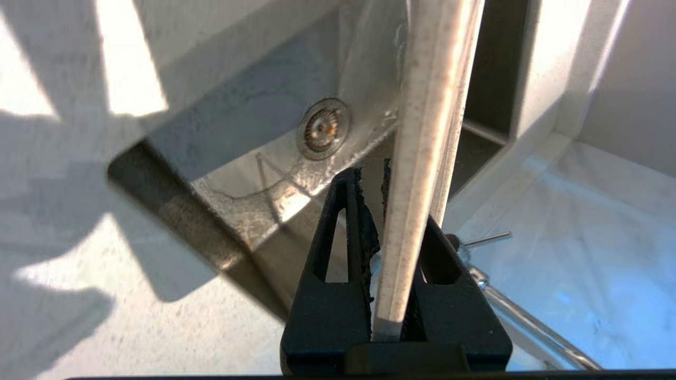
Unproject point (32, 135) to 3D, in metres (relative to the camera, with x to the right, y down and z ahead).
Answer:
(-0.149, -0.026, 0.165)

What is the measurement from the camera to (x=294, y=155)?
584 mm

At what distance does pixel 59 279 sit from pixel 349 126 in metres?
0.50

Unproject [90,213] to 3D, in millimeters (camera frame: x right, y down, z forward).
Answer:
(-148, 14, 201)

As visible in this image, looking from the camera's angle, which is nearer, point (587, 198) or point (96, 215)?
point (96, 215)

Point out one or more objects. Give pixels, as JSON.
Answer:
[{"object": "board", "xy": [428, 116]}]

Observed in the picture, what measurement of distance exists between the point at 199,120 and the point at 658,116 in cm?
75.4

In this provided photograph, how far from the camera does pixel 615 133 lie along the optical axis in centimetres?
66.1

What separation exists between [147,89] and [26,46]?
0.05m

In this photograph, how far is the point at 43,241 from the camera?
191 mm

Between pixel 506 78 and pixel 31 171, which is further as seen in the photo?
pixel 506 78

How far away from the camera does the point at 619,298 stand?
52.9 cm

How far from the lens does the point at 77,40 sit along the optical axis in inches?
6.25

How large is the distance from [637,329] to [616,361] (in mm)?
62

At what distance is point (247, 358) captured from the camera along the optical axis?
39.7 centimetres

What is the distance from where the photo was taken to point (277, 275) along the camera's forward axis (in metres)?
0.58

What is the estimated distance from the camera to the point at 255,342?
1.292 feet
